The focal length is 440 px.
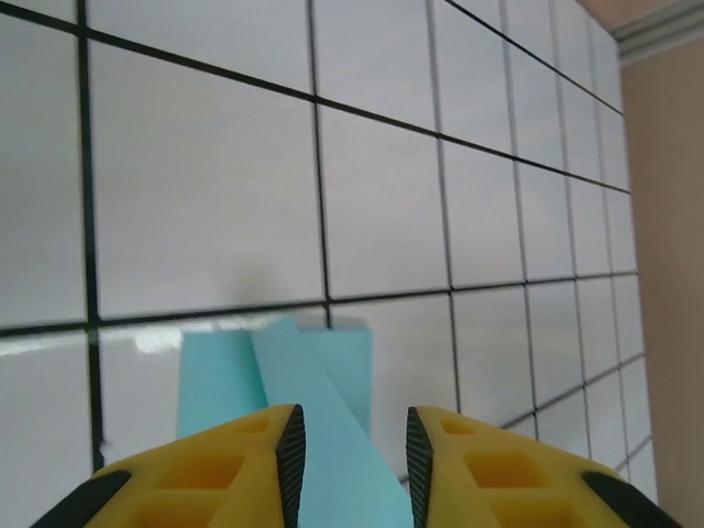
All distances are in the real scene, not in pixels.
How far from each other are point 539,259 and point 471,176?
0.11m

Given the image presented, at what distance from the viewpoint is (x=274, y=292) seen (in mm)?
190

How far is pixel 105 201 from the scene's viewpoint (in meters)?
0.15

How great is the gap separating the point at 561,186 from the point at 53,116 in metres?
0.40

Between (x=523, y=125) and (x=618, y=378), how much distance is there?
0.985 feet

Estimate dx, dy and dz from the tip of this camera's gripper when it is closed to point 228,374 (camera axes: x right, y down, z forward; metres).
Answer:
(-0.050, 0.009, 0.079)

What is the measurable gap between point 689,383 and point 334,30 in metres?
0.62

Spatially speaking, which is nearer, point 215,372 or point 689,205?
point 215,372

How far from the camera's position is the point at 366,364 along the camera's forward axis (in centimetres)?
22.3

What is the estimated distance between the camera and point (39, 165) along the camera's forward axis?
13.6 centimetres

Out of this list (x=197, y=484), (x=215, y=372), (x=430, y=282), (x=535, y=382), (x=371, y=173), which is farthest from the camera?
(x=535, y=382)

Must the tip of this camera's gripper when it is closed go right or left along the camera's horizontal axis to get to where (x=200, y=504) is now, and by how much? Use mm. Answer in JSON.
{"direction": "left", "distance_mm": 21}

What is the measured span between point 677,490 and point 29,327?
0.73m

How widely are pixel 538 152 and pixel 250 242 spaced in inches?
11.60

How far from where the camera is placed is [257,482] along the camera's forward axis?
6.1 cm

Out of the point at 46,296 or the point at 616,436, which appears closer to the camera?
the point at 46,296

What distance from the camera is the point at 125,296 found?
150mm

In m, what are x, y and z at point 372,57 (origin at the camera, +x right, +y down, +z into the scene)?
(0.013, -0.117, 0.243)

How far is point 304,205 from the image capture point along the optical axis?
204mm

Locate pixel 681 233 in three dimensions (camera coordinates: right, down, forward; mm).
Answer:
(437, -43, 568)

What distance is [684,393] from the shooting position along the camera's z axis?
0.56 metres

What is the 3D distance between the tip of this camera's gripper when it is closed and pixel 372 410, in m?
0.14

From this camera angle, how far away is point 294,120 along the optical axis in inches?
8.03

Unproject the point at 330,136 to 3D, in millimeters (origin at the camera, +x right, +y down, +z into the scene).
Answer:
(-10, -65, 218)

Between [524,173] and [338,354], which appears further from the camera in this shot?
[524,173]

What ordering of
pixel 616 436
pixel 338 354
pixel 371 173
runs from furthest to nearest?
1. pixel 616 436
2. pixel 371 173
3. pixel 338 354

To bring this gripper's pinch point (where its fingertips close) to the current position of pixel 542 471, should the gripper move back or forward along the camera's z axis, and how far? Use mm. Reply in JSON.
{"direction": "back", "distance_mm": 30}
